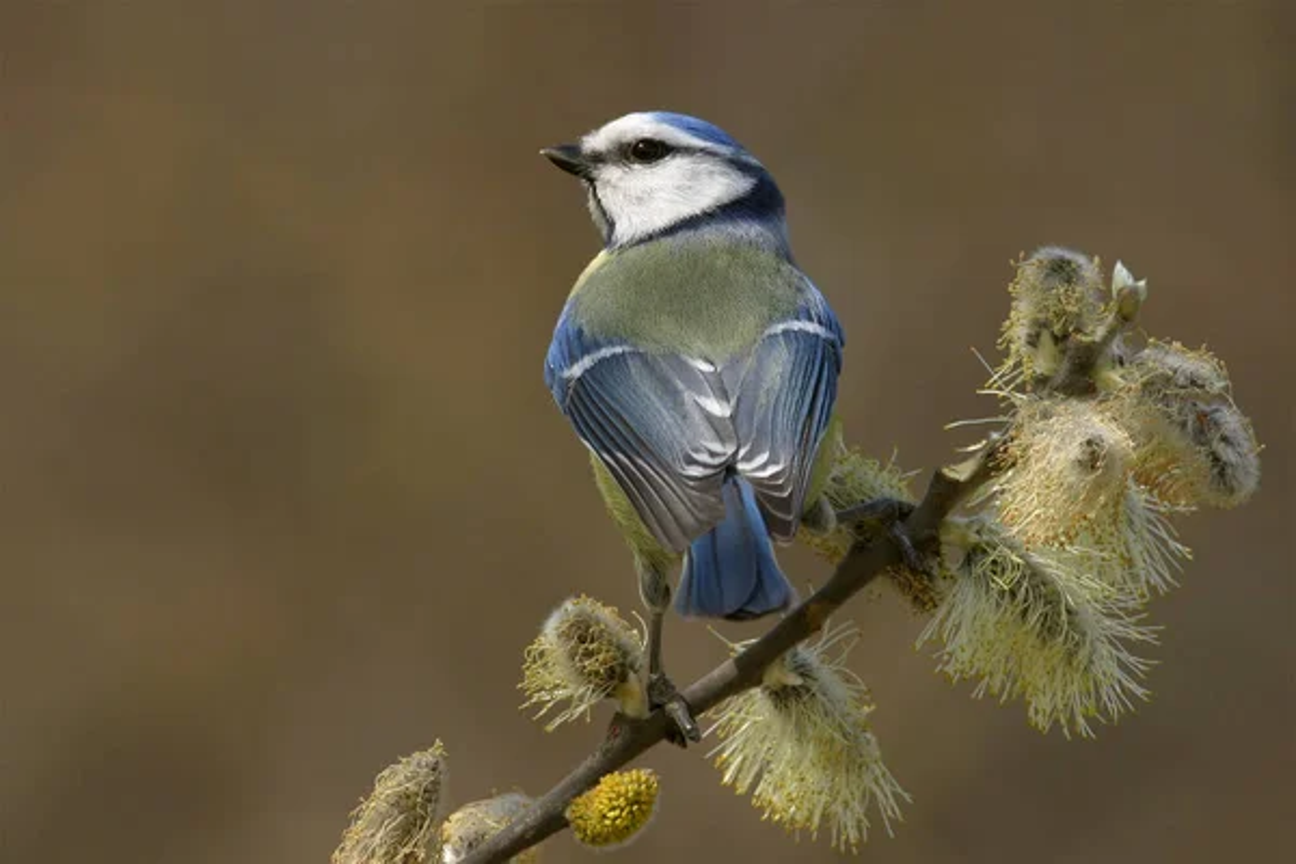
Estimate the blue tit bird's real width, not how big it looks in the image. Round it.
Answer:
0.04 m
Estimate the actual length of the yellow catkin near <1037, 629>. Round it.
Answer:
0.03 m
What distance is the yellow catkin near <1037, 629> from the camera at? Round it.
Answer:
0.31 m
